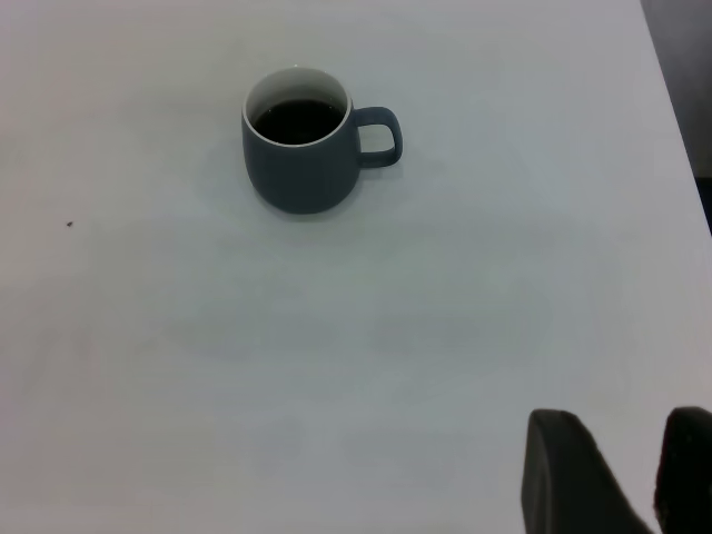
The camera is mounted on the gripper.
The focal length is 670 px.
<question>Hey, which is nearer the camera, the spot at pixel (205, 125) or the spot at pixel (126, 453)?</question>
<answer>spot at pixel (126, 453)</answer>
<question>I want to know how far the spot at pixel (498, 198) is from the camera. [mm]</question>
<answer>590</answer>
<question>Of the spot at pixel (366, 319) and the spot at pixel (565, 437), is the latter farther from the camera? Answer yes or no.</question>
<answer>no</answer>
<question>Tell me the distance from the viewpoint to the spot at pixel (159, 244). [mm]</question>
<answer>557</answer>
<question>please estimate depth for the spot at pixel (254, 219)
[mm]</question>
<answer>571</answer>
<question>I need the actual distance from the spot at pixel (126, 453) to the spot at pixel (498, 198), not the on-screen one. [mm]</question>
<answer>362</answer>
